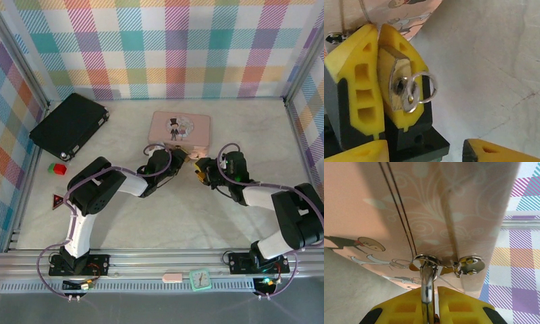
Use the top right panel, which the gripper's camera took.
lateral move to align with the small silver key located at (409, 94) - 9 mm to the left
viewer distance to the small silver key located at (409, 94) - 125 mm
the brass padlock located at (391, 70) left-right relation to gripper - left
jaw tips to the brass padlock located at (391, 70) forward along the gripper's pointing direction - 37 mm
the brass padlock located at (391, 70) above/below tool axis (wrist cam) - 18 mm up
